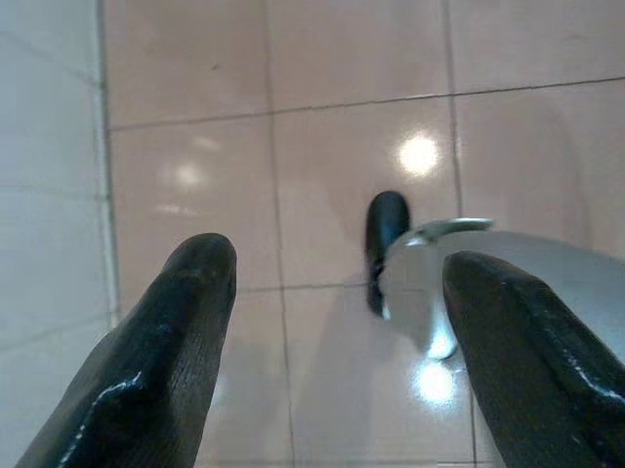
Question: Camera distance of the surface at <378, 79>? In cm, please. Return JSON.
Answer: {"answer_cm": 63.5}

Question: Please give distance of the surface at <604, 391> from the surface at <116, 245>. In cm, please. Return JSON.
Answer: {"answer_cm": 73.9}

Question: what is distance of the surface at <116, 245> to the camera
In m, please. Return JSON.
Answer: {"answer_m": 0.686}

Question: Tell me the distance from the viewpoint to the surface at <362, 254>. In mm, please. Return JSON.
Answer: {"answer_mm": 641}

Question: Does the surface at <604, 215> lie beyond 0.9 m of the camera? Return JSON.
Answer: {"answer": false}

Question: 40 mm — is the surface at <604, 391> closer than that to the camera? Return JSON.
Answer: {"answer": false}

